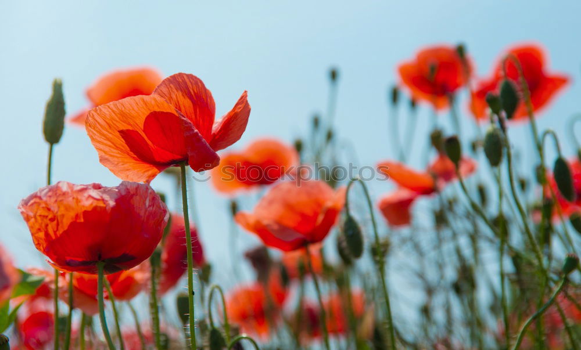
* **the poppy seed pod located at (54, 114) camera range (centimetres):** 40
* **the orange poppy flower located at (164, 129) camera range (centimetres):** 34
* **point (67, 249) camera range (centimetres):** 33
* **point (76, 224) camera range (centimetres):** 33
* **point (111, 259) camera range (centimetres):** 34
